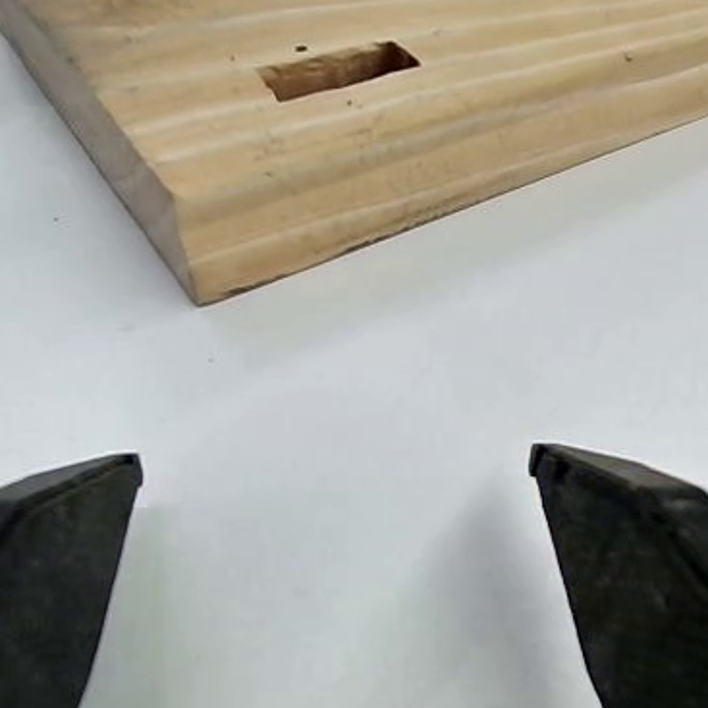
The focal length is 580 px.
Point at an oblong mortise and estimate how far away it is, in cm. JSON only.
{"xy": [355, 64], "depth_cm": 15.6}
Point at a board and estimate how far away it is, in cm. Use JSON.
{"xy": [299, 87], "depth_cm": 15.1}
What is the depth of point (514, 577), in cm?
10.6
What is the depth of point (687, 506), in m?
0.07
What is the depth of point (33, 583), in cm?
6.9
